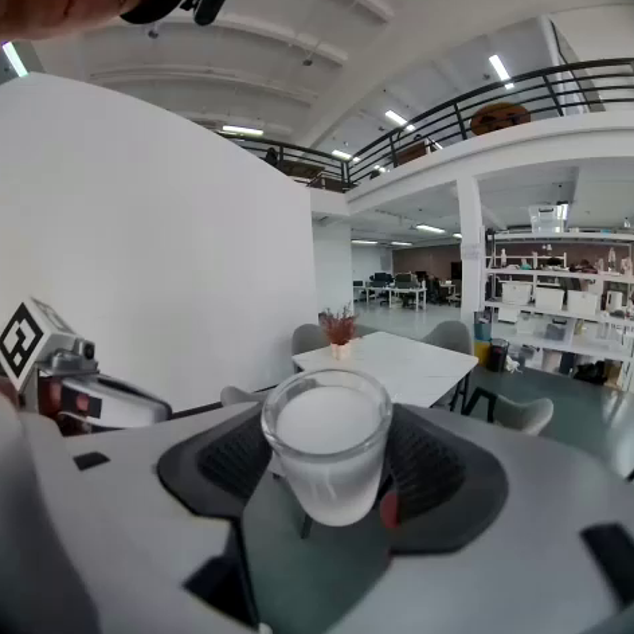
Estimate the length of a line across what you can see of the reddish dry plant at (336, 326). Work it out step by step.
Actual size ~ 15.9 cm
Opposite edges: (324, 328), (355, 323)
Size in the image = sqrt((355 - 324)**2 + (328 - 323)**2) = 31 px
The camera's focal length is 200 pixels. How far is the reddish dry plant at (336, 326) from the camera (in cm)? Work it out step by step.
Distance = focal length * actual size / size in the image = 200 * 15.9 / 31 = 102.6 cm
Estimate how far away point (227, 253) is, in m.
1.379
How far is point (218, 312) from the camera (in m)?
1.350
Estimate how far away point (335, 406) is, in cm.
9.1
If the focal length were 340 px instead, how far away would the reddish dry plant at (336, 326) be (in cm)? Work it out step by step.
Distance = focal length * actual size / size in the image = 340 * 15.9 / 31 = 174.4 cm
